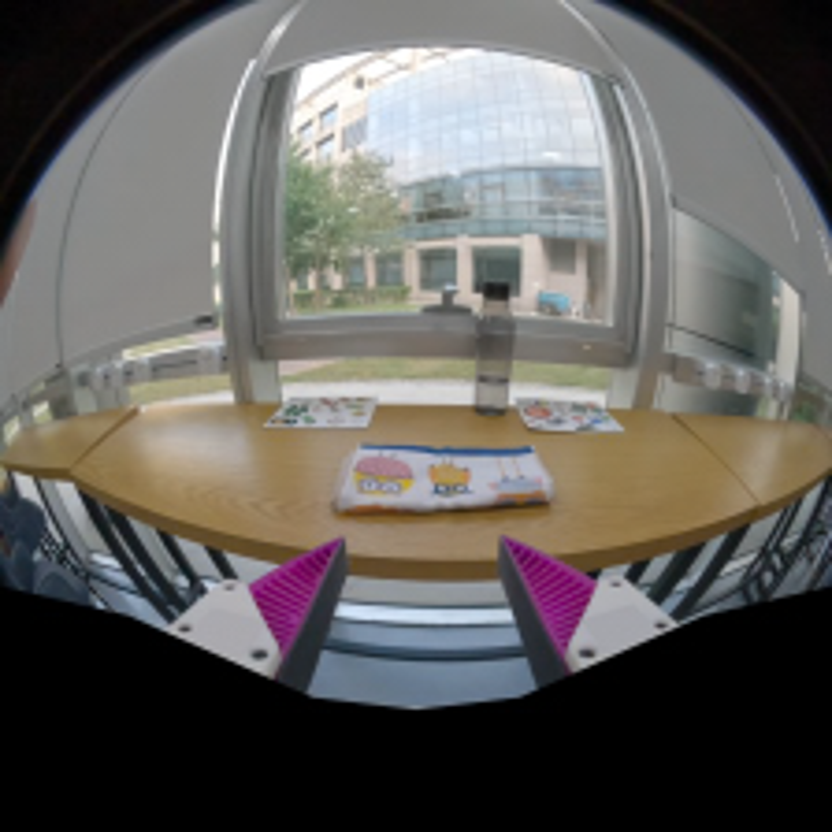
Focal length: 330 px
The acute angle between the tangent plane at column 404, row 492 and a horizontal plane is 2 deg.
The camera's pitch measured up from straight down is 65 deg.
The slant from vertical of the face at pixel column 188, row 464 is 90 deg.
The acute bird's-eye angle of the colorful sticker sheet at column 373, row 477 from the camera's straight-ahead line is 90 deg.
